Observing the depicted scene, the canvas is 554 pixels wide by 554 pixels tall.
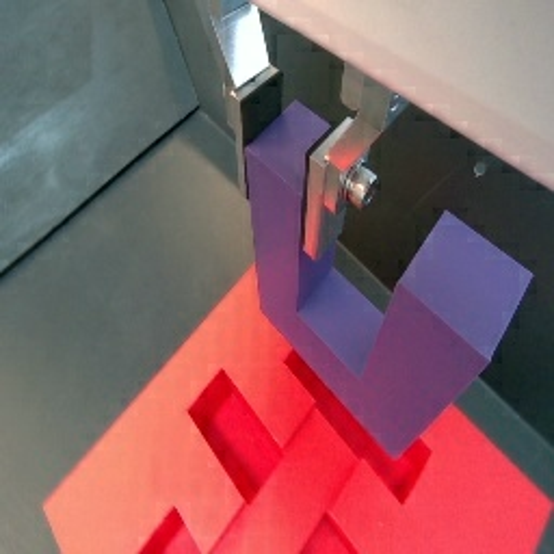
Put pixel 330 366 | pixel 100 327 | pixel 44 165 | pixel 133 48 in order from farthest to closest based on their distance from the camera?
pixel 133 48 > pixel 44 165 > pixel 100 327 > pixel 330 366

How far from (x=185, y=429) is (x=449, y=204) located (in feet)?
0.762

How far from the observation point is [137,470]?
0.743 feet

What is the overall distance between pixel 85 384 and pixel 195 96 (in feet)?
0.962

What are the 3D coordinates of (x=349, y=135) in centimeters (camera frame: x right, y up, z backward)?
(2.6, 3.5, -11.1)

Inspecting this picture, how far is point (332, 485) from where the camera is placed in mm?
225

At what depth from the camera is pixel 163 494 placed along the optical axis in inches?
8.65

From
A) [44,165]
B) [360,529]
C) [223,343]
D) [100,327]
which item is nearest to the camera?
[360,529]

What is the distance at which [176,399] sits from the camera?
0.244m

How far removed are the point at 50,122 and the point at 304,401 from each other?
1.175ft

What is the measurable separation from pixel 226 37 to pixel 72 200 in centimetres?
33.8

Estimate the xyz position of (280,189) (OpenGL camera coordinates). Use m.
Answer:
(0.004, 0.026, -0.133)

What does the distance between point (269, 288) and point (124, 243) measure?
0.792 feet

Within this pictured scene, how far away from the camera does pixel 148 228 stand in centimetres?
37.4

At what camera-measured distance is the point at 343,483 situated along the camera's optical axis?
22.5 cm

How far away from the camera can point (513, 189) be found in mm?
219

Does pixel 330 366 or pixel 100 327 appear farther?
pixel 100 327

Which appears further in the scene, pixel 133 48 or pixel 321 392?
pixel 133 48

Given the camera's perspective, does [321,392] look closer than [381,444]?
No

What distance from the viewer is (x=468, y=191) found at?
9.57 inches

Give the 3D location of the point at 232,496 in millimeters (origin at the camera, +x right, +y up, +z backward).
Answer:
(-25, -107, -217)

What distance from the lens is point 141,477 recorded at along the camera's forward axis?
22.5 centimetres

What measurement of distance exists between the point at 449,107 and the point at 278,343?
7.96 inches
